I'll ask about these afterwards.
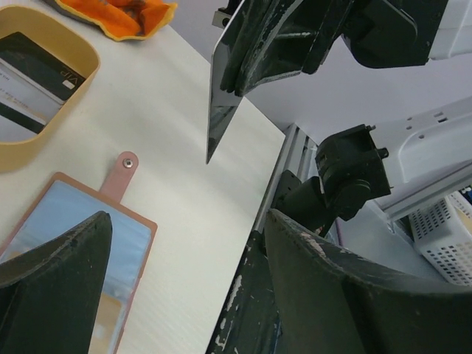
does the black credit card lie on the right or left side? left
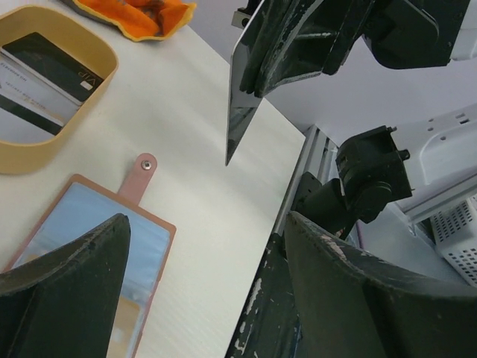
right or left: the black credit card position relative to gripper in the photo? left
